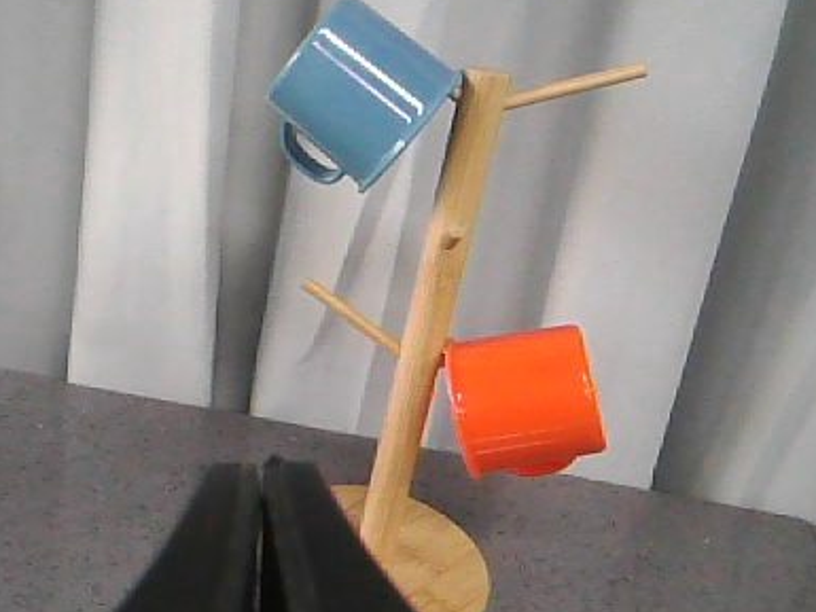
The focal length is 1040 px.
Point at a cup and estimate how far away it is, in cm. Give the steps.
Pixel: (359, 87)
Endpoints: (296, 54), (406, 142)
Span in pixels = √((406 - 296)² + (142 - 54)²) = 141 px
True span ≈ 6.5 cm
Distance = focal length × true span / span in pixels = 1040 × 6.5 / 141 = 47.9 cm
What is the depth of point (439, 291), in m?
0.520
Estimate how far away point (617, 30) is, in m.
0.606
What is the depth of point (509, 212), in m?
0.679
